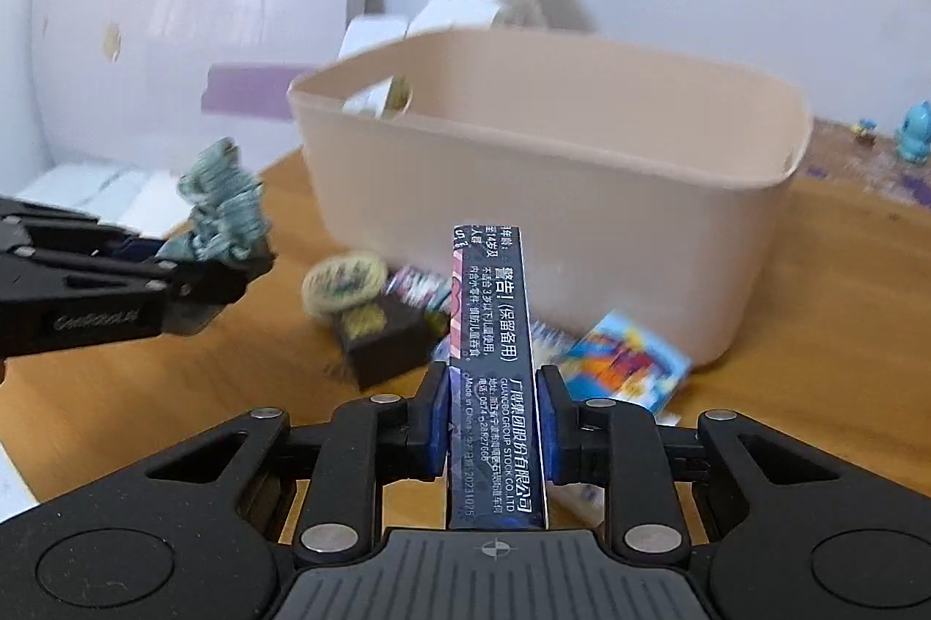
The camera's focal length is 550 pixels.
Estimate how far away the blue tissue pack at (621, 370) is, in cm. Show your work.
Real size ~ 4.9 cm
Endpoints: (575, 343), (669, 399)
Apparent size = sqrt((669 - 575)**2 + (399 - 343)**2) = 109 px
Distance from the camera = focal length * real size / apparent size = 550 * 4.9 / 109 = 24.7 cm
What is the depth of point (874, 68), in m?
0.537
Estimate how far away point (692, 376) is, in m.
0.277
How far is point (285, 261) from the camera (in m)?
0.373
